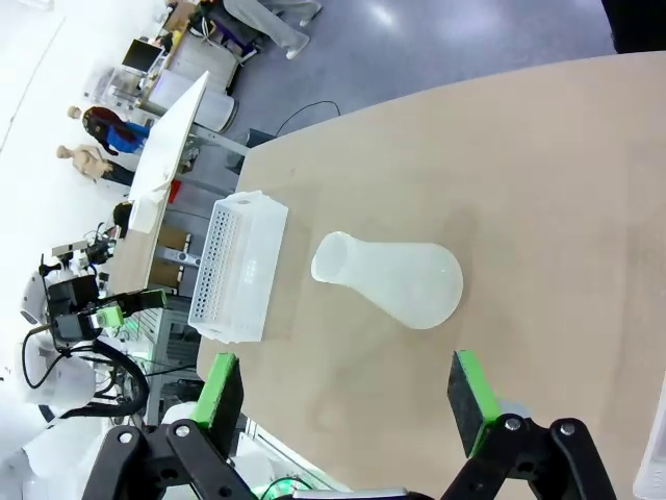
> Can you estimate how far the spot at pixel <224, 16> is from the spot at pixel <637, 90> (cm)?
350.2 cm.
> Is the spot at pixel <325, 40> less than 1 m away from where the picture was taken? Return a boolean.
False
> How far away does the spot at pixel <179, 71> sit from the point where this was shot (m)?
3.073 m.
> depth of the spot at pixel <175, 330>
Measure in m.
2.080 m.
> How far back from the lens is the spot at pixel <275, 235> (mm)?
707 mm.
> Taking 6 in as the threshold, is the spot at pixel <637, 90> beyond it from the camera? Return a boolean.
True
